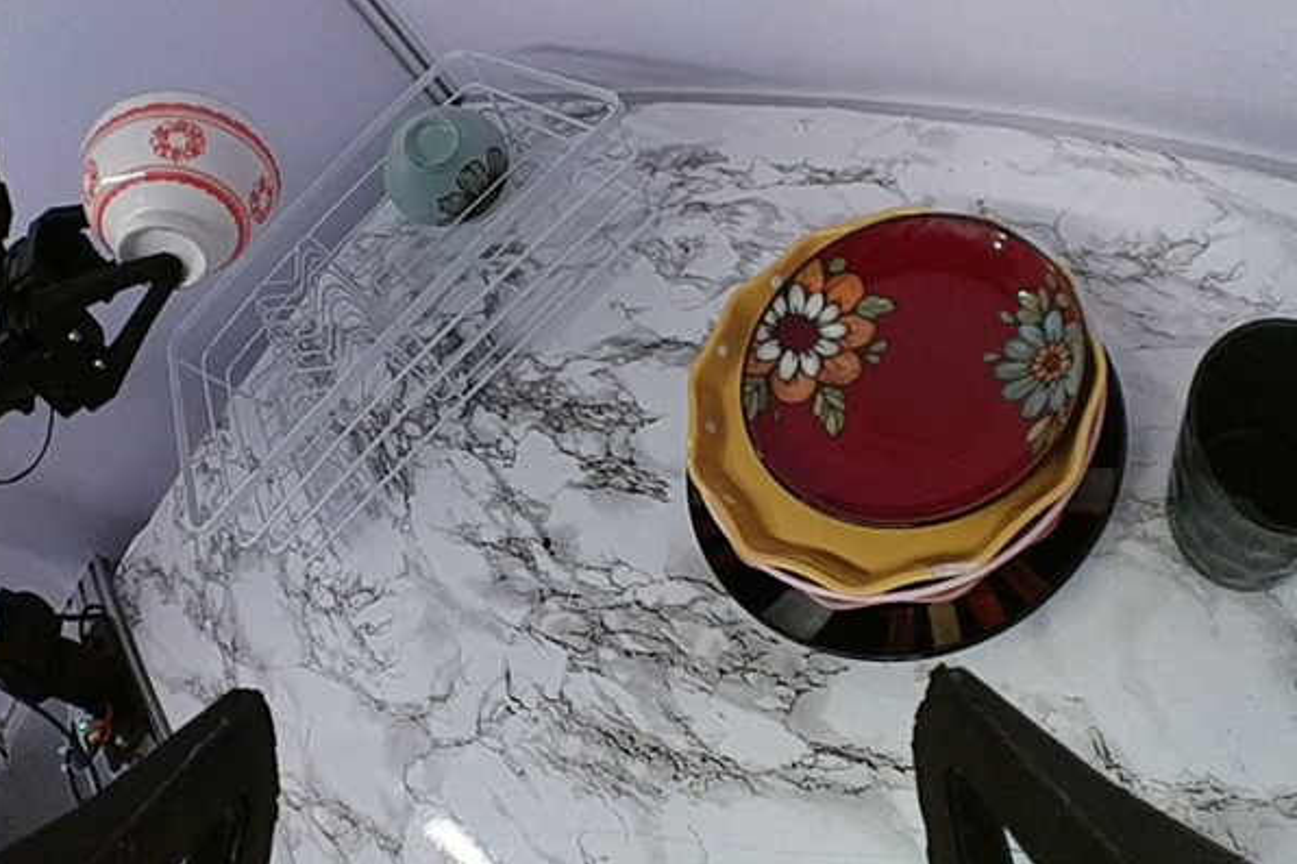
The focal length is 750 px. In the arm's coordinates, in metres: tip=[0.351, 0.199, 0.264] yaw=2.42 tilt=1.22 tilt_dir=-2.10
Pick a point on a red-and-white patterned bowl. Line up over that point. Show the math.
Red-and-white patterned bowl: pixel (181, 179)
Going straight down, the gripper lands at: (875, 816)
Offset right in the image ~ -0.200 m
Offset up in the image ~ 0.241 m
Image right, in the arm's axes = (cos(yaw), sin(yaw)) = (cos(2.42), sin(2.42)) = (-0.751, 0.661)
Image up, in the arm's axes = (-sin(yaw), cos(yaw)) = (-0.661, -0.751)
Move = offset right * image right + offset up * image up = -0.200 * (-0.751, 0.661) + 0.241 * (-0.661, -0.751) = (-0.009, -0.313) m
Target = tip + move = (0.351, 0.199) + (-0.009, -0.313) = (0.342, -0.114) m
Distance to move = sqrt((-0.009)**2 + (-0.313)**2) = 0.313 m
Lined up already (within 0.02 m)? 0.313 >= 0.02, so no
